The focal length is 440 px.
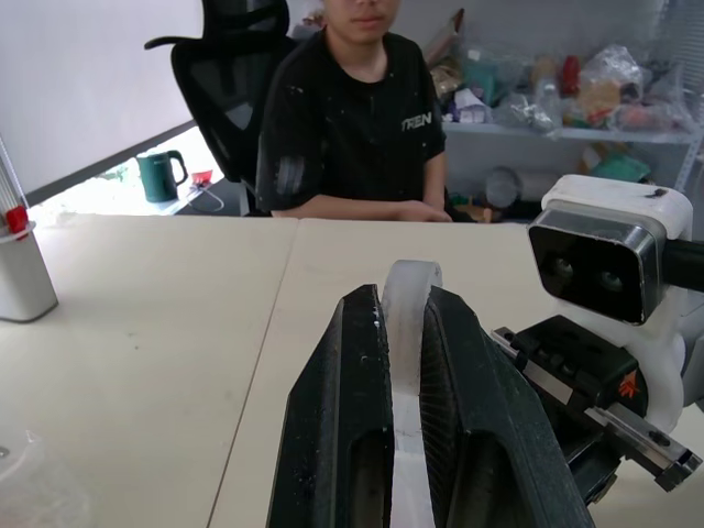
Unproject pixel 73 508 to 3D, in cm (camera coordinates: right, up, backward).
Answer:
(-17.8, -15.4, -27.2)

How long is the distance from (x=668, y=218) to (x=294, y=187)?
30.81 inches

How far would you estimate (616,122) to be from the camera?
1384mm

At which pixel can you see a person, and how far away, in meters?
(358, 122), 0.867 meters

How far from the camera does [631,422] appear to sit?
0.145 meters

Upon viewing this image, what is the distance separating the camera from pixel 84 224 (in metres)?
0.634

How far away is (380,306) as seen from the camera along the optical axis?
0.289 ft

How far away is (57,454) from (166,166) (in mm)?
1350

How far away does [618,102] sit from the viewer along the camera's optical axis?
4.474ft

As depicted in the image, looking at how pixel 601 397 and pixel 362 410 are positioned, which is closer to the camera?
pixel 362 410

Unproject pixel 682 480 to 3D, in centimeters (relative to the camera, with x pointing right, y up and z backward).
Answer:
(10.3, -6.6, -13.4)

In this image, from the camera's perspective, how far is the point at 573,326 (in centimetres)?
17.5

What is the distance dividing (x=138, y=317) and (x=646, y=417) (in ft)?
1.442

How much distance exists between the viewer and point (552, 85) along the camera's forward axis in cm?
143.6

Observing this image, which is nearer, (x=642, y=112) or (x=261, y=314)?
(x=261, y=314)

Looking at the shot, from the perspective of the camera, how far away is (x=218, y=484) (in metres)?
0.294

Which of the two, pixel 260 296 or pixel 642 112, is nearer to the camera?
pixel 260 296

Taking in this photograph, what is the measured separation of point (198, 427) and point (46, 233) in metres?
0.447
